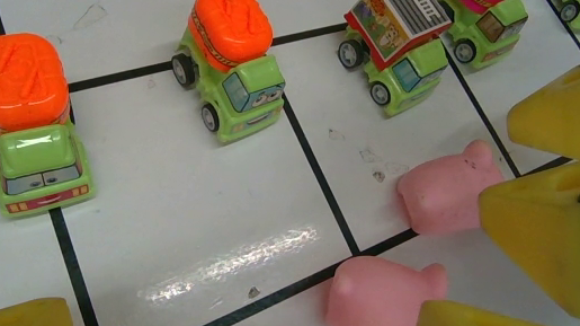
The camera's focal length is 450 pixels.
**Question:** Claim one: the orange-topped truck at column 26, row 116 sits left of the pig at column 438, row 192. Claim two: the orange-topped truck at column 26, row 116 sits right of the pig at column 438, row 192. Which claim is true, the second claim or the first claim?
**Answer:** the first claim

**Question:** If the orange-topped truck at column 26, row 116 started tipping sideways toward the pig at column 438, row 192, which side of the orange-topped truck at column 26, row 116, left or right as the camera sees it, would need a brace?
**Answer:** right

